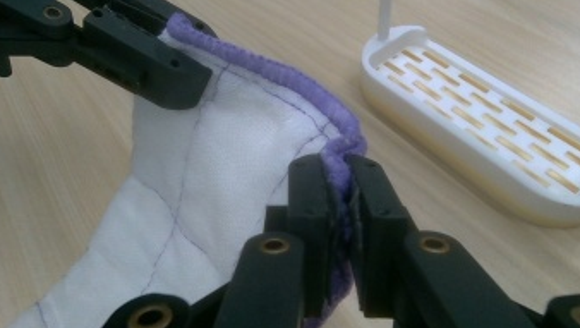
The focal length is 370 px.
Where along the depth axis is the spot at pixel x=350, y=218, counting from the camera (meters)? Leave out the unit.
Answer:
0.087
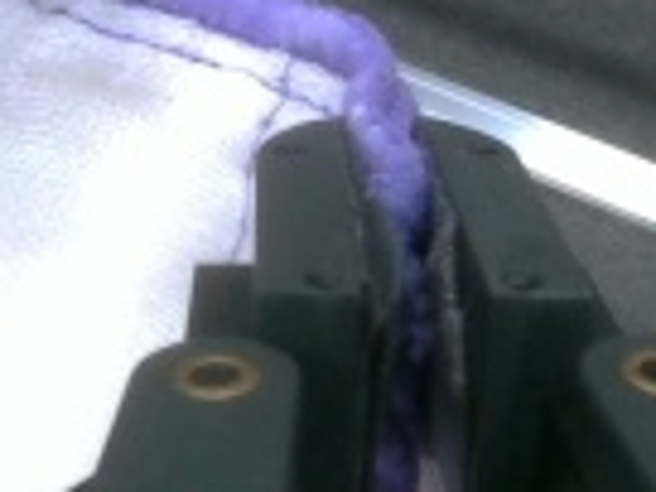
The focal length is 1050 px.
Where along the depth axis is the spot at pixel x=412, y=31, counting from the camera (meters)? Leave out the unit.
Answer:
1.347
